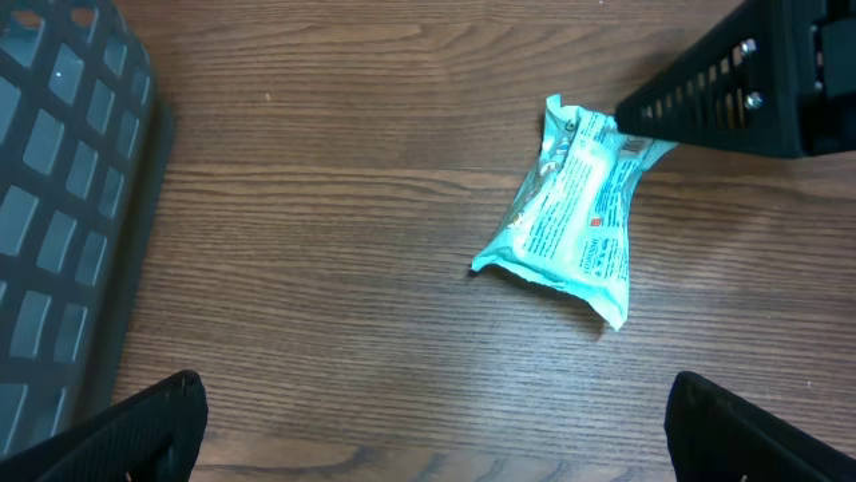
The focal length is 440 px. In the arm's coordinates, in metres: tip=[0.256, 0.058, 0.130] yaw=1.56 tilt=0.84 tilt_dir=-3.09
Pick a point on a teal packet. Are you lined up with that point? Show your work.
Teal packet: pixel (575, 220)
Going straight down, the gripper lands at: (444, 408)
Error right in the image ≈ 0.069 m
Error up in the image ≈ 0.091 m
Image right, in the arm's axes = (cos(yaw), sin(yaw)) = (cos(1.56), sin(1.56)) = (0.011, 1.000)
Image up, in the arm's axes = (-sin(yaw), cos(yaw)) = (-1.000, 0.011)
Move = error right * image right + error up * image up = 0.069 * (0.011, 1.000) + 0.091 * (-1.000, 0.011) = (-0.090, 0.070) m
Target = tip + move = (0.256, 0.058) + (-0.090, 0.070) = (0.166, 0.128) m
Distance to move = sqrt((-0.090)^2 + 0.070^2) = 0.114 m
Lined up (within 0.02 m)? 0.114 >= 0.02, so no
